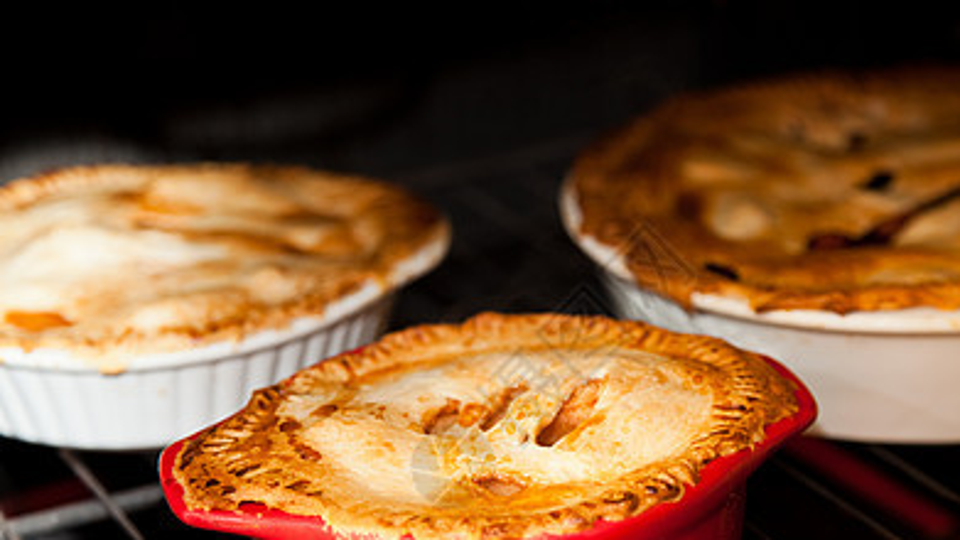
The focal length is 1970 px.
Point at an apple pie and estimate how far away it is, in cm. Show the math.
Pixel: (492, 428)
Edges: (173, 467), (791, 393)
Apparent size = sqrt((791 - 173)**2 + (467 - 393)**2) = 622 px
Real size ~ 15.0 cm
Depth = focal length * real size / apparent size = 1970 * 15.0 / 622 = 47.5 cm
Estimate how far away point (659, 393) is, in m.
0.483
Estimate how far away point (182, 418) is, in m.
0.564
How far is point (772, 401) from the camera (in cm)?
47.5
